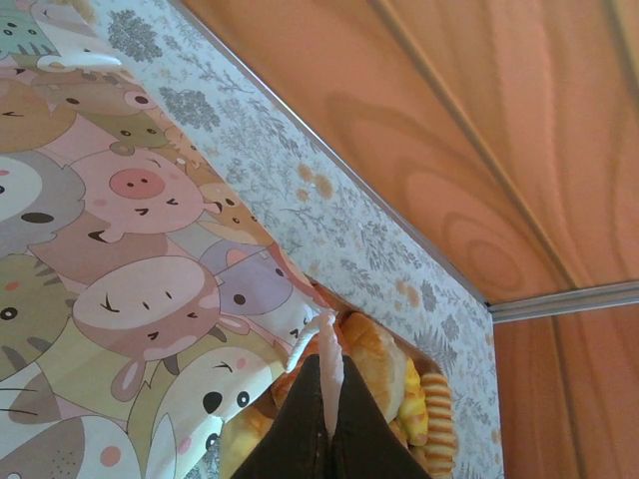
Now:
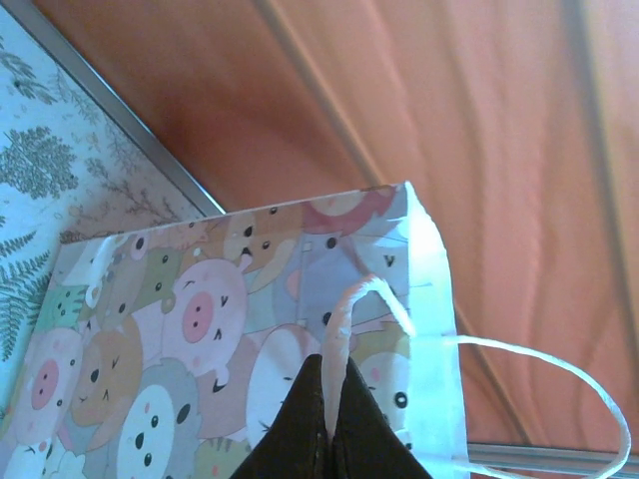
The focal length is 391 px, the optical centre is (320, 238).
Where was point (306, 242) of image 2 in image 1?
moved
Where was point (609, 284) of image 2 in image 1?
[620, 81]
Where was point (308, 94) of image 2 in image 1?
out of view
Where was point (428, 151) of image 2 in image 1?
out of view
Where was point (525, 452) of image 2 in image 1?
[572, 296]
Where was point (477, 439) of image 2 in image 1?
[527, 294]
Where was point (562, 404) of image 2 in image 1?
[598, 233]
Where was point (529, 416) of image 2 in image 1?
[570, 255]
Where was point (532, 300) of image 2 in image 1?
[552, 119]
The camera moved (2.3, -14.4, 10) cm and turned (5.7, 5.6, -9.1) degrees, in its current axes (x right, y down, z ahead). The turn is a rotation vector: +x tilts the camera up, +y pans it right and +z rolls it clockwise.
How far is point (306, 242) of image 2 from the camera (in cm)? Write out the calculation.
In image 1: it moved, so can't triangulate
Depth by eye ≈ 18.5 cm
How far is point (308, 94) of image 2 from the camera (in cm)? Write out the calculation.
In image 1: out of view, so can't triangulate
Depth by eye ≈ 36.2 cm
